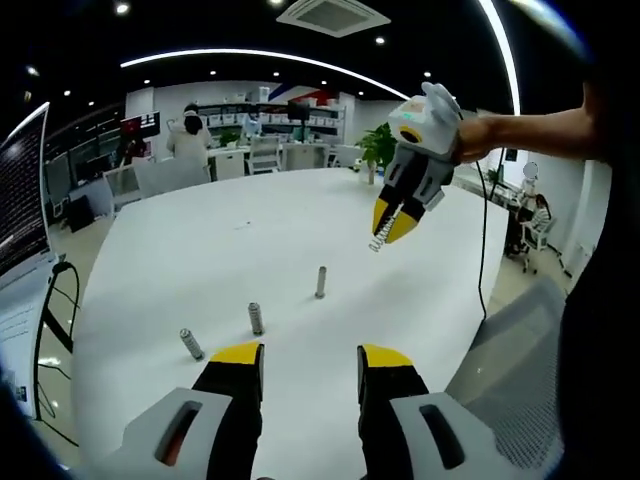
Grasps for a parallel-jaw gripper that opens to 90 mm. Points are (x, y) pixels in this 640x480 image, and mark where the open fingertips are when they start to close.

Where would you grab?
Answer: [[180, 350], [206, 343]]

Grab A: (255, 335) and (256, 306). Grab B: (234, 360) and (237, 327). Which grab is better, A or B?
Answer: A

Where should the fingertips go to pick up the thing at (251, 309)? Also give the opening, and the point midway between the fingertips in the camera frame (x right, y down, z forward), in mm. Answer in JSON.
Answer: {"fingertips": [[240, 318], [273, 321]], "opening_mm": 46, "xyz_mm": [-78, 94, 264]}

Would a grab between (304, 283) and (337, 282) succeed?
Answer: Yes

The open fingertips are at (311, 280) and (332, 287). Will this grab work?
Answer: Yes

